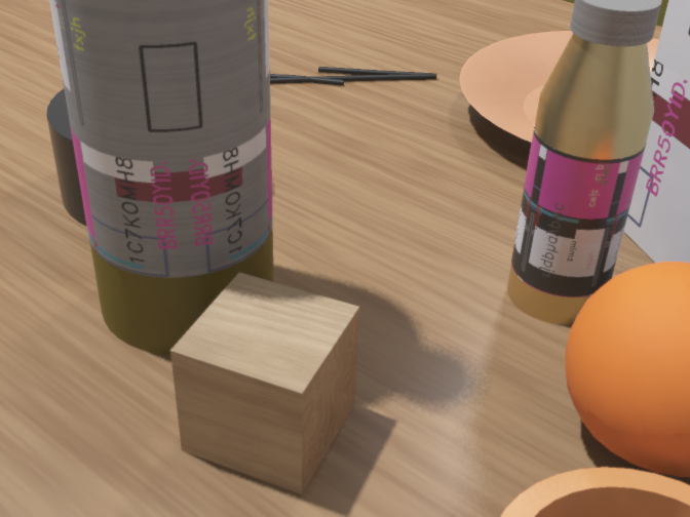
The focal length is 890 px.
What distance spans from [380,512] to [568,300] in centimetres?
13.2

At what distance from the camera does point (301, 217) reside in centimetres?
45.1

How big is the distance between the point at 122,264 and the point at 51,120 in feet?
0.399

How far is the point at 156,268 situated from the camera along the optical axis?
0.338 meters

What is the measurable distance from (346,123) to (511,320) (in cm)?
19.6

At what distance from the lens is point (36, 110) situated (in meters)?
0.540

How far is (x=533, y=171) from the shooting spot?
0.362 m

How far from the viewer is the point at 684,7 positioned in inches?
14.93

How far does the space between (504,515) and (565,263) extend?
12.9 centimetres

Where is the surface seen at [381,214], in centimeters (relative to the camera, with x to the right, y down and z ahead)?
(1.9, -2.2, 45.5)

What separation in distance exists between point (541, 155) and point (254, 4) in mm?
129

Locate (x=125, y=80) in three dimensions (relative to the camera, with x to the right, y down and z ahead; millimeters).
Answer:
(-73, -59, 294)

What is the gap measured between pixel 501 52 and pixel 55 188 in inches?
11.70

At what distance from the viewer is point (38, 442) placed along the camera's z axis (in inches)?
12.72

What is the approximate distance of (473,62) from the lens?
0.567 m

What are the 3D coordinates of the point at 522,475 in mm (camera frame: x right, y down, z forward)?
(63, 77, 318)

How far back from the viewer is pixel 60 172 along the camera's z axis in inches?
17.18

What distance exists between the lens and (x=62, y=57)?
30.8cm
